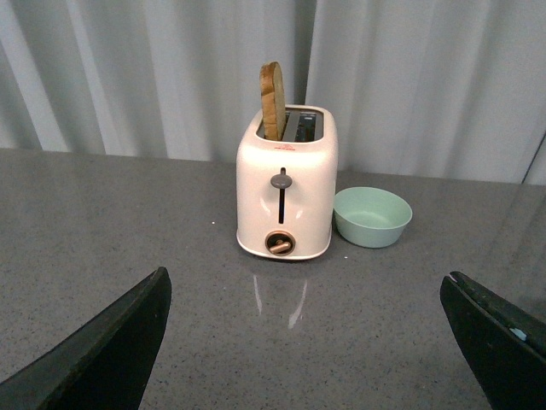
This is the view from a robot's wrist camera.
Prompt: How far does the hand need to go straight ahead to be even with the cream toaster at (286, 196)? Round it. Say it as you would aloud.
Response: Twenty-eight centimetres

